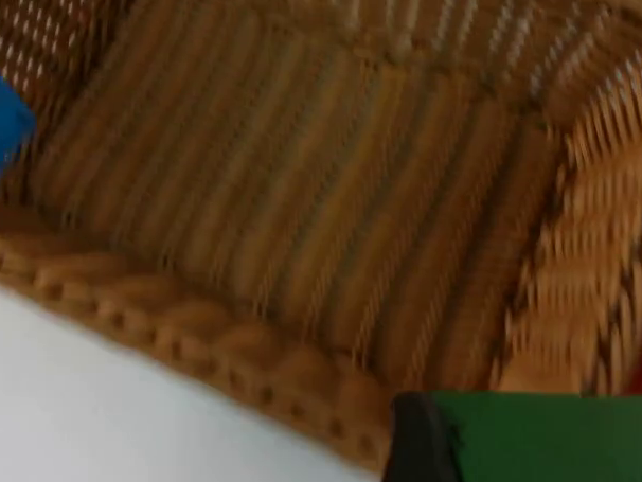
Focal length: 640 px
Question: What depth would a depth sensor at the camera report for the green cube located at (548, 442)? Measure in inches. Tell me briefly.
Answer: I'd estimate 4.0 inches.

Question: What depth would a depth sensor at the camera report for the basket located at (198, 341)? Measure in inches. Tell me briefly.
Answer: I'd estimate 8.8 inches.

Question: What depth would a depth sensor at the camera report for pixel (31, 222)? Measure in inches. Tell me briefly.
Answer: I'd estimate 11.2 inches.

Question: What depth would a depth sensor at the camera report for pixel (628, 436)? Measure in inches. Tell me briefly.
Answer: I'd estimate 4.0 inches.

Question: What depth would a depth sensor at the camera report for pixel (590, 86)? Measure in inches. Tell me briefly.
Answer: I'd estimate 10.6 inches.

Question: What depth would a depth sensor at the camera report for pixel (448, 230)? Measure in inches. Tell me briefly.
Answer: I'd estimate 11.0 inches.

